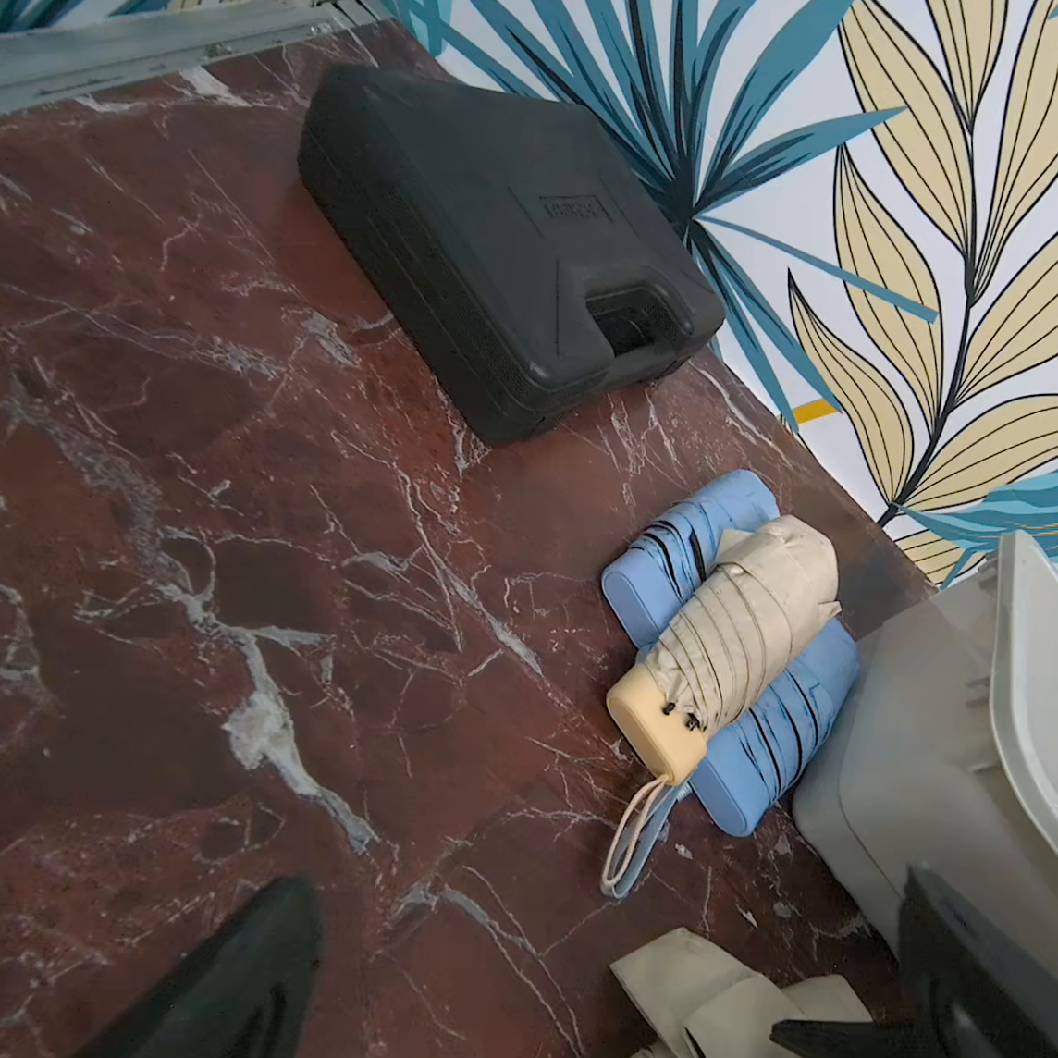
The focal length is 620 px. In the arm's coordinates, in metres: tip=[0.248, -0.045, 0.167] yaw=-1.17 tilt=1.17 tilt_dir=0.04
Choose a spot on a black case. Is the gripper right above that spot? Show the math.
Black case: at (502, 227)
Spot straight below the gripper: (281, 940)
Error right in the picture ≈ 0.012 m
Error up in the picture ≈ 0.301 m
Picture right, in the arm's axes = (cos(yaw), sin(yaw)) = (cos(-1.17), sin(-1.17)) = (0.390, -0.921)
Picture up, in the arm's axes = (-sin(yaw), cos(yaw)) = (0.921, 0.390)
Move = error right × picture right + error up × picture up = 0.012 × (0.390, -0.921) + 0.301 × (0.921, 0.390) = (0.282, 0.106) m
Target = tip + move = (0.248, -0.045) + (0.282, 0.106) = (0.530, 0.061) m
Length of the move = √(0.282² + 0.106²) = 0.301 m
Lined up (within 0.02 m)? 0.301 ≥ 0.02, so no
